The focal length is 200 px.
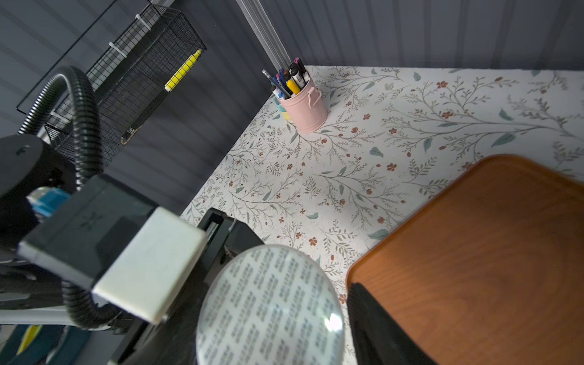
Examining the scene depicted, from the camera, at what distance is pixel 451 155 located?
0.34 meters

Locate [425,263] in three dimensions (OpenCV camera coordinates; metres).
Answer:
(0.204, 0.113, 0.291)

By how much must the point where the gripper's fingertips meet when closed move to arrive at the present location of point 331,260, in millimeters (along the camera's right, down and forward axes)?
(87, 86, 273)

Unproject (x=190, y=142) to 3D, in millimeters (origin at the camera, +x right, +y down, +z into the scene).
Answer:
(-311, -116, 693)

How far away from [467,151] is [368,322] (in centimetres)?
38.3

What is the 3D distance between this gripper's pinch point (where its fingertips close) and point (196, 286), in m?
0.06

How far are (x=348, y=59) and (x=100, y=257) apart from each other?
2.230 ft

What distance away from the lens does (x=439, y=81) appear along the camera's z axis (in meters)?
0.41

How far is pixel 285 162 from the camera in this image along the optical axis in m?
0.55

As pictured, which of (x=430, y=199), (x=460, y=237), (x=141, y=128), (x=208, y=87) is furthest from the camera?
(x=208, y=87)

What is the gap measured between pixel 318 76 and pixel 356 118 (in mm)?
243

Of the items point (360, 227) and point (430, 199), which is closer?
point (430, 199)

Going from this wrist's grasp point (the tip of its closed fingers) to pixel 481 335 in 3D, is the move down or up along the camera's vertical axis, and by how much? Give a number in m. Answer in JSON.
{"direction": "down", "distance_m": 0.117}

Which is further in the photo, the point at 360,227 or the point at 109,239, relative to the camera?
the point at 360,227

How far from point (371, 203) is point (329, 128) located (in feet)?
0.73

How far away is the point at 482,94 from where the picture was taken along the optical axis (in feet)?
1.18

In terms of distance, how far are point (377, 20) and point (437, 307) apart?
51.9 centimetres

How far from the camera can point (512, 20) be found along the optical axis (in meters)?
0.32

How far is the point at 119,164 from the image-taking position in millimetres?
593

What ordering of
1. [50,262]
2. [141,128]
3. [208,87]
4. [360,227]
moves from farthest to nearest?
[208,87], [141,128], [360,227], [50,262]

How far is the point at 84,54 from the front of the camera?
469 millimetres

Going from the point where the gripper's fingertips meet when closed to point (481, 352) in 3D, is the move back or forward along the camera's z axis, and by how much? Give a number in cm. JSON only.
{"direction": "forward", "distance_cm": 13.4}

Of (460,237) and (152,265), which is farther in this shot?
(460,237)

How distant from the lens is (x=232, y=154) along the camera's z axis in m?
0.71

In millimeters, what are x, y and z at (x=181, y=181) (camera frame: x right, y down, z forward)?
(-355, 6, 717)

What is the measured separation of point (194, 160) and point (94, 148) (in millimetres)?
658

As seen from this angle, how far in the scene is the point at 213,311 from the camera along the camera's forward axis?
75 mm
